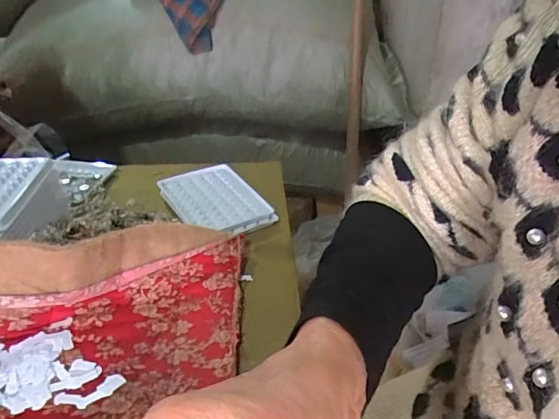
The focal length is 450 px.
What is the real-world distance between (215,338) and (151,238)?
0.367 feet

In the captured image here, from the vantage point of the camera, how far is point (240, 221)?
19.72 inches

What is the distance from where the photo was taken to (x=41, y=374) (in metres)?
0.33

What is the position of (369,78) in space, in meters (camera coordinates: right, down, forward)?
(0.269, -0.393, 1.330)

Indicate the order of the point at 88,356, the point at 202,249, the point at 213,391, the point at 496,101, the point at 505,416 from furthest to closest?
the point at 202,249
the point at 88,356
the point at 496,101
the point at 505,416
the point at 213,391

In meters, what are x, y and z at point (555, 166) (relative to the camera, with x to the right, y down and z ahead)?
(0.133, -0.021, 0.209)

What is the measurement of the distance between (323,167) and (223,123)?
0.39m

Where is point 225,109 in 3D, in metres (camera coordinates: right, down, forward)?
(-0.150, -0.280, 1.266)

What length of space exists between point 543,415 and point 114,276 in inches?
12.95

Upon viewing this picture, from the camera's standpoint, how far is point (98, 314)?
1.258ft

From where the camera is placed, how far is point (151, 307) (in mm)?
393

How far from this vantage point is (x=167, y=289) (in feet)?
1.33

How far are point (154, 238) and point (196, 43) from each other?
1307 mm

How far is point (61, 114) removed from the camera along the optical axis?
116.8 cm

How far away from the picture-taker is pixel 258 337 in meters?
0.38

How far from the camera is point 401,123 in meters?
1.24

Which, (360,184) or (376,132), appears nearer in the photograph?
(360,184)

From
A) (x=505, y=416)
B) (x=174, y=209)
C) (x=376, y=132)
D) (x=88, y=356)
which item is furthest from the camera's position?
(x=376, y=132)

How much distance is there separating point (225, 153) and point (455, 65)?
2.416 ft

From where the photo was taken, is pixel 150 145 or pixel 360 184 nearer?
pixel 360 184

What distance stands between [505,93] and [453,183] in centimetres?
6.7

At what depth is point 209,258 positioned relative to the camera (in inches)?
16.79

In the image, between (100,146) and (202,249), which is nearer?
(202,249)
